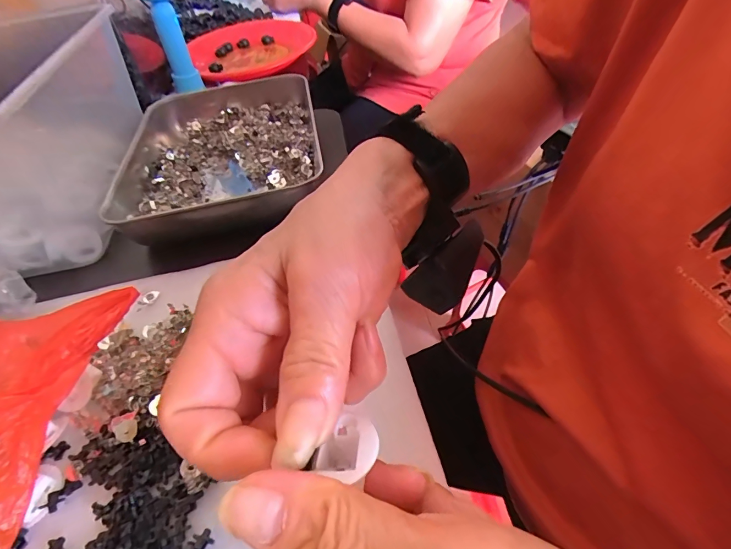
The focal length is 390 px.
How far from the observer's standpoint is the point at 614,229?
8.08 inches

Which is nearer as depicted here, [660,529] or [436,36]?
[660,529]

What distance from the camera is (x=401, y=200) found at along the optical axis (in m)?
0.19

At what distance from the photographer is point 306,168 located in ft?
1.29

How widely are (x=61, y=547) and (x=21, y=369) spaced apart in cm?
9.9

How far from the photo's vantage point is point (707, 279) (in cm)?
15.5

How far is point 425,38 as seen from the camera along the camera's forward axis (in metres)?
0.72

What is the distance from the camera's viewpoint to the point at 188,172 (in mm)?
435

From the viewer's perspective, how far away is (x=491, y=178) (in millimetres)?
253

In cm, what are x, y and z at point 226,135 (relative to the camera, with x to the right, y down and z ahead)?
(-16.7, -16.6, 46.5)

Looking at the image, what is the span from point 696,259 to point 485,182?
0.402ft

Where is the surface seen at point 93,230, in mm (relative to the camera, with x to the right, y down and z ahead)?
(-256, -41, 367)

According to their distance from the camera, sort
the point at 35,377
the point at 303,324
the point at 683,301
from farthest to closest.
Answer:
the point at 35,377
the point at 683,301
the point at 303,324

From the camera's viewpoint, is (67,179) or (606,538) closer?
(606,538)

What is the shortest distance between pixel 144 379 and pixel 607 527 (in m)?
0.30

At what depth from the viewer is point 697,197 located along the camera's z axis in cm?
15.7

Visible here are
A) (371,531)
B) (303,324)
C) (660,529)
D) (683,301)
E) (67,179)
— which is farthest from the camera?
(67,179)

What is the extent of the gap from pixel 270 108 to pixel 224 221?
22.3cm

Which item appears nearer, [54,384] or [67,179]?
[54,384]

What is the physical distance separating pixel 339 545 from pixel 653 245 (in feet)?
0.59

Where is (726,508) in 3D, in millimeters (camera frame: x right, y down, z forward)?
(150, 97, 162)

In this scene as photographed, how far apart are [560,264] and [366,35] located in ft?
2.01

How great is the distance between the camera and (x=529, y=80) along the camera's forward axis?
25.8 cm
